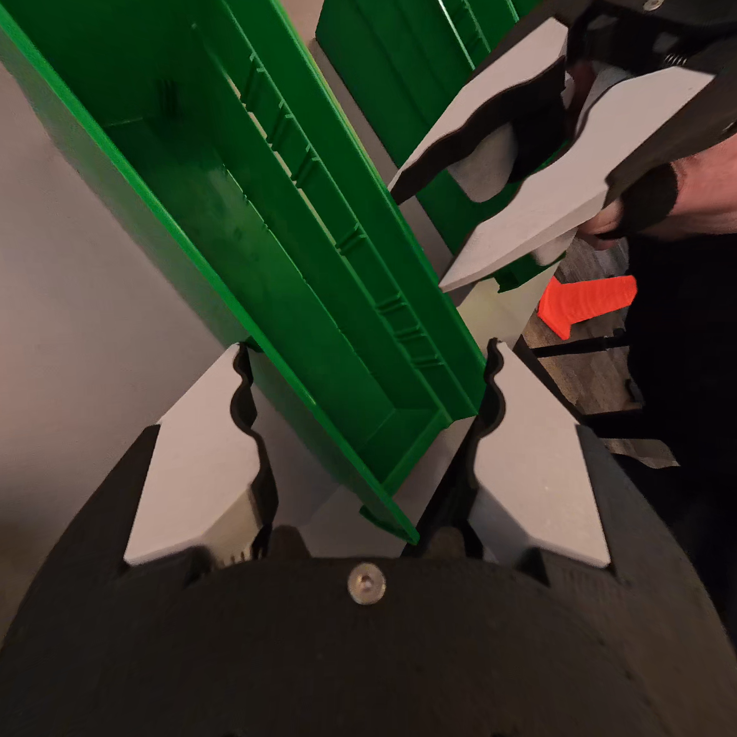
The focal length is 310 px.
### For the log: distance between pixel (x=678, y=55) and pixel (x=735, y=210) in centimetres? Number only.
8.0

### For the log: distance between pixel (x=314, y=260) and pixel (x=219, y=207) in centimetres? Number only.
7.1

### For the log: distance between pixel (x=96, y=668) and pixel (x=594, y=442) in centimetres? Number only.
10.5

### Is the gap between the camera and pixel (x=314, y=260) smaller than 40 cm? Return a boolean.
true

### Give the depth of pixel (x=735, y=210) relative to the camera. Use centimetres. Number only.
14.4

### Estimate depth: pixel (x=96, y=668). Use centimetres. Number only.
4.4

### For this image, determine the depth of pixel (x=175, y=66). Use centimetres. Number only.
17.5

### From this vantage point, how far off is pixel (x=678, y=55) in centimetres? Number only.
10.9

